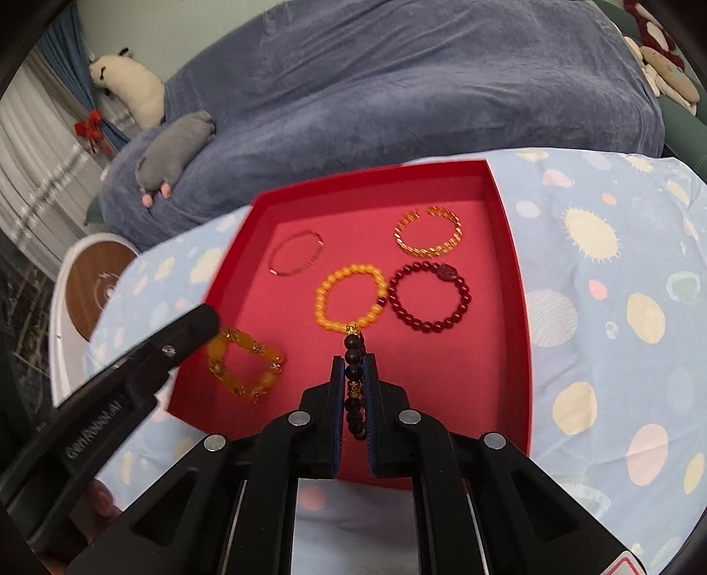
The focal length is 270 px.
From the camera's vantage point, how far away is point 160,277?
382 mm

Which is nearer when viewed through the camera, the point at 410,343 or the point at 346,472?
the point at 346,472

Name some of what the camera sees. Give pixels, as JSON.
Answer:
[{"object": "yellow bead bracelet", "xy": [351, 297]}]

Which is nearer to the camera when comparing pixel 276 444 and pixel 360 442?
pixel 276 444

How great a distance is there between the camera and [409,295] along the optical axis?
209 millimetres

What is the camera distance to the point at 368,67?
0.717 m

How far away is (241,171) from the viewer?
72.6 cm

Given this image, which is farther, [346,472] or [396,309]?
[396,309]

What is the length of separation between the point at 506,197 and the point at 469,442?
0.810 feet

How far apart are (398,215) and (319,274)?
0.096 metres

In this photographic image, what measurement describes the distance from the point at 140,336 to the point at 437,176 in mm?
444

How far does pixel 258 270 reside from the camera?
281 mm

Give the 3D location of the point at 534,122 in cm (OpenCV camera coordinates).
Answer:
(48.1, -46.7, 49.9)

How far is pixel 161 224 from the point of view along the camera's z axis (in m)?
0.856

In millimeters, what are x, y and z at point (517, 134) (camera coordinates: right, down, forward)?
(433, -434, 537)

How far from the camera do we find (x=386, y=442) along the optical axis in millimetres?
67

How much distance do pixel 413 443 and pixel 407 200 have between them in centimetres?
23.5

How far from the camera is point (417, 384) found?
0.170m
